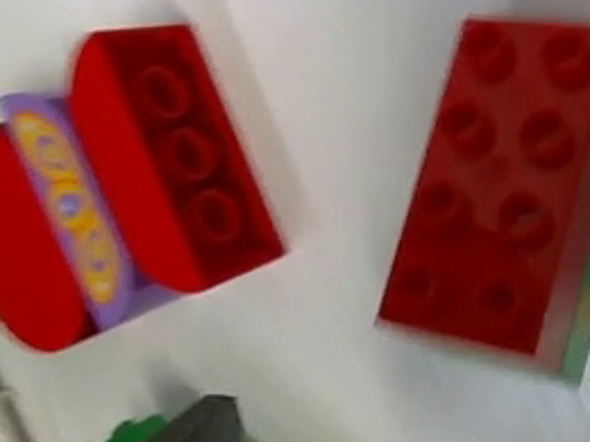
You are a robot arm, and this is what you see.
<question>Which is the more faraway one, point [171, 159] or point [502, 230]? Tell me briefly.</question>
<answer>Point [171, 159].</answer>
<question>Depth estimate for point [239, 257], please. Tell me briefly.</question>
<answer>Looks like 22.3 cm.</answer>
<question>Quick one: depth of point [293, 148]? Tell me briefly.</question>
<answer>22.6 cm.</answer>
